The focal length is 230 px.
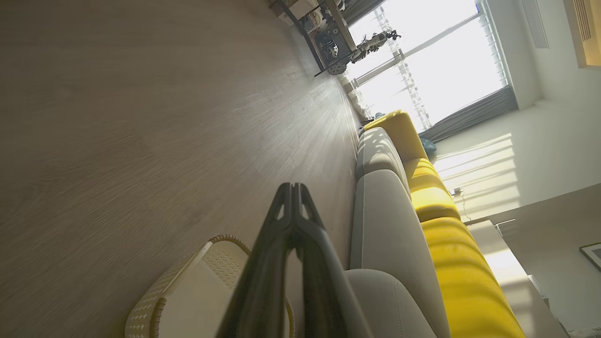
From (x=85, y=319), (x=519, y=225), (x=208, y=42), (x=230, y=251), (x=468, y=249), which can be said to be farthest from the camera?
(x=519, y=225)

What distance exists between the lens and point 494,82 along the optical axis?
330.6 centimetres

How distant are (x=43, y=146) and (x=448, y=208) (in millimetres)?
2270

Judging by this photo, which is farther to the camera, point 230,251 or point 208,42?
point 208,42

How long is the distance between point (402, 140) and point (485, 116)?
1.747 m

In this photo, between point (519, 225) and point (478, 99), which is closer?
point (519, 225)

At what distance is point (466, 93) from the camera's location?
11.195ft

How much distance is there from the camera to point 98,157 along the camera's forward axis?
43.0 centimetres

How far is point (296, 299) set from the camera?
738 millimetres

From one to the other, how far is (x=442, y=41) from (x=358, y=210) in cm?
322.9

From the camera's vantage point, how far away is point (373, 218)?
1.286 metres

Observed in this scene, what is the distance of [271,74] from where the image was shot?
132.5 centimetres

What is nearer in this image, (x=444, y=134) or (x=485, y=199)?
(x=485, y=199)

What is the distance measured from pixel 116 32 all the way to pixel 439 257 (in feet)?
6.283

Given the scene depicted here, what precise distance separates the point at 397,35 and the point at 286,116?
2.566 m

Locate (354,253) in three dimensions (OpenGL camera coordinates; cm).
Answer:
(27.6, -45.4, -113.2)

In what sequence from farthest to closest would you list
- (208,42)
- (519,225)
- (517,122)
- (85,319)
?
(517,122) → (519,225) → (208,42) → (85,319)

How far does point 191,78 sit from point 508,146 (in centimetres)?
347.3

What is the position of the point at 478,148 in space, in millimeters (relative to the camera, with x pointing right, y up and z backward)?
(2341, 176, -2939)

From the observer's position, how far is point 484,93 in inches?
132.72

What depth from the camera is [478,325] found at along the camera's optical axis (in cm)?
103.9

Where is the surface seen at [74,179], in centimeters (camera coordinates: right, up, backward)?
(-39.0, -3.1, -38.5)

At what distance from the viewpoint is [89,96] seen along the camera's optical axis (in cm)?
45.7
